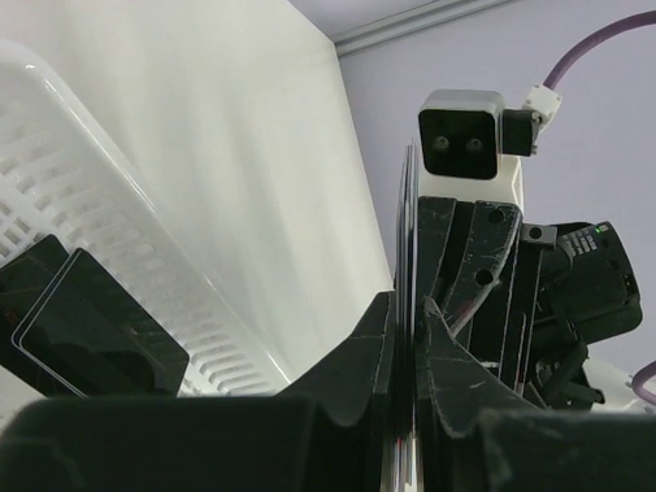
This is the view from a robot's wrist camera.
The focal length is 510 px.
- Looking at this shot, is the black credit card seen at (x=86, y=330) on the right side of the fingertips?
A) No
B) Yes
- A
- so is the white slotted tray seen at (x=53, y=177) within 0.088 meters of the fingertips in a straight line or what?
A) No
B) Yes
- A
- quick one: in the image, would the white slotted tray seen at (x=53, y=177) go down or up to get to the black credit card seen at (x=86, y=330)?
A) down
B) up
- A
